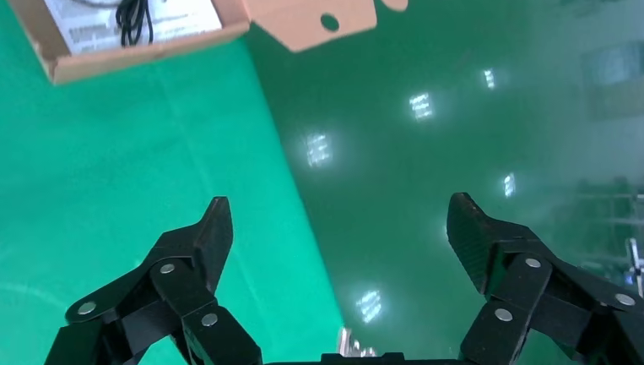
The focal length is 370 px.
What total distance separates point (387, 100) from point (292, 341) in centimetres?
37.8

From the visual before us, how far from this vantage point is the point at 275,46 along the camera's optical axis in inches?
17.73

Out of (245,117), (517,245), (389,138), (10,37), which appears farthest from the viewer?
(389,138)

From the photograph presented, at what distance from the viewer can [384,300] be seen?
56.5 centimetres

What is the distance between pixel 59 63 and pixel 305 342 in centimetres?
39.3

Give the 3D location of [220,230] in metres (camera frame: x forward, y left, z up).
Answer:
(0.135, 0.037, -0.018)

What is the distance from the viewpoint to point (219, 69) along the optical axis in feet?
1.327

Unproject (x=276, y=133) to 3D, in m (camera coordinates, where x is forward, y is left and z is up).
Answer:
(0.449, 0.056, 0.059)

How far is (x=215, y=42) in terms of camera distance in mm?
384

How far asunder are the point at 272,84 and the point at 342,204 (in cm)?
18.7

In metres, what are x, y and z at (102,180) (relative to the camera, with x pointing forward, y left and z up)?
(0.330, 0.200, 0.002)

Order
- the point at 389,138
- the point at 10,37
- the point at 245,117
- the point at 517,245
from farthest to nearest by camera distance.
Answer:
the point at 389,138 → the point at 245,117 → the point at 10,37 → the point at 517,245

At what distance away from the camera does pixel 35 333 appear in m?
0.296

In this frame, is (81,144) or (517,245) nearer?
(517,245)

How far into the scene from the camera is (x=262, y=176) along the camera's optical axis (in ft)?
1.425

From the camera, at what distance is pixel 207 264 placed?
11.7 centimetres

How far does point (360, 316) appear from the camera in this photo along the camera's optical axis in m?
0.531

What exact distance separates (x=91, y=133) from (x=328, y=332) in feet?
1.200

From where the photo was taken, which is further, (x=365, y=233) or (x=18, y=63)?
(x=365, y=233)

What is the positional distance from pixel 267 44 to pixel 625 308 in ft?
1.406

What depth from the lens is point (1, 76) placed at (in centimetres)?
28.8

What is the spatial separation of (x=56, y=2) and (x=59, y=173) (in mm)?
145

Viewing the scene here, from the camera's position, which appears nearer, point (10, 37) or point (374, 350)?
point (10, 37)
